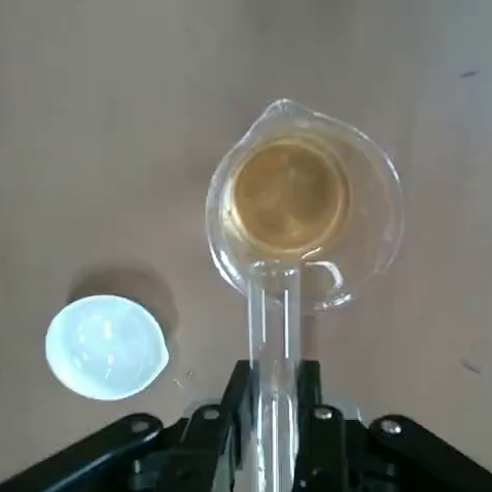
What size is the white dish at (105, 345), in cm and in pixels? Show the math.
Actual size ≈ 6.7 cm
Opposite edges: (65, 307), (146, 388)
Size in the image = √((146 - 65)² + (388 - 307)²) = 115 px
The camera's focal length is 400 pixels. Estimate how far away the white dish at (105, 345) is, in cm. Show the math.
Depth = focal length × actual size / size in the image = 400 × 6.7 / 115 = 23.3 cm
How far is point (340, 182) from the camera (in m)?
0.238
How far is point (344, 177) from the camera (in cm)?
24.1
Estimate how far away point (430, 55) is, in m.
0.241
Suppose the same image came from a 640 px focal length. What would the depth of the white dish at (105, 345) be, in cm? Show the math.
Depth = focal length × actual size / size in the image = 640 × 6.7 / 115 = 37.3 cm
